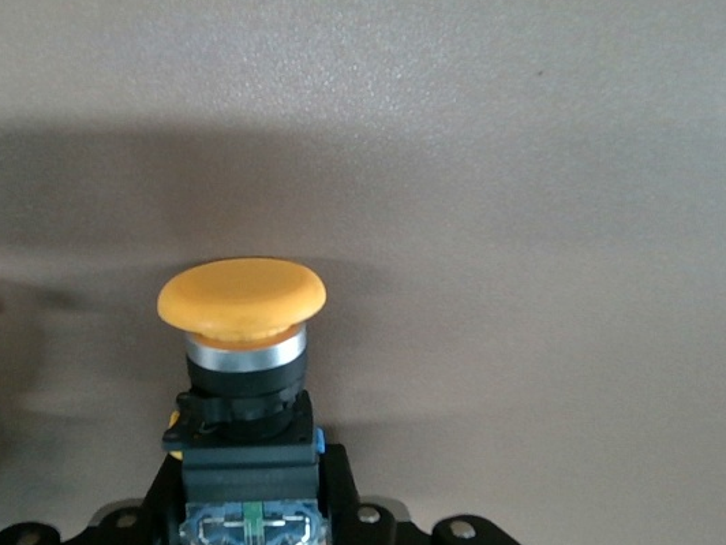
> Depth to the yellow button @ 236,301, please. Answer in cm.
Roughly 12.4 cm from the viewpoint.
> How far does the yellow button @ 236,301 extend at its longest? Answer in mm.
It measures roughly 40 mm.
